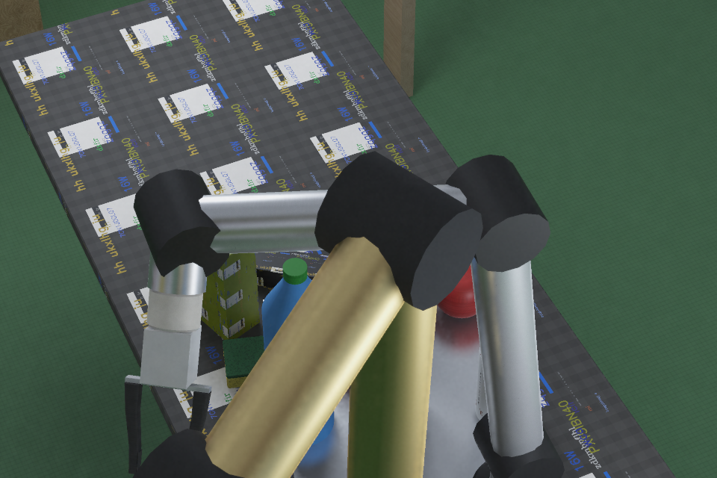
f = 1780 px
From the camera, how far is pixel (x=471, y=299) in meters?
2.47
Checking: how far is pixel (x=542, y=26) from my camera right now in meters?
4.16
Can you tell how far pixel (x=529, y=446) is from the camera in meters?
2.17
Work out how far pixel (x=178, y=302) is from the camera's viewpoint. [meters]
1.93
